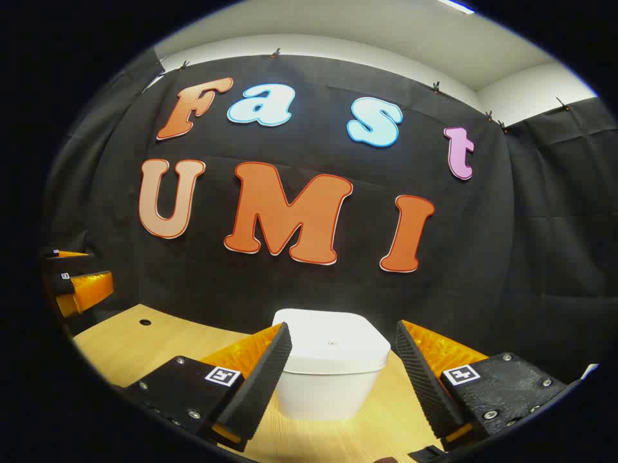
Prompt: How far back from the lens is the white bin at (330, 370)?
Response: 24.1 cm

Prompt: Depth check: which is nearer the camera, pixel (254, 174) or pixel (297, 370)?
Response: pixel (297, 370)

Prompt: distance from camera to pixel (249, 217)?
Response: 63.6 cm

Prompt: Tell me the distance between the camera and pixel (198, 346).
Response: 51.1 cm

Prompt: Pixel (344, 129) is how far from the camera?
Response: 61.8 cm

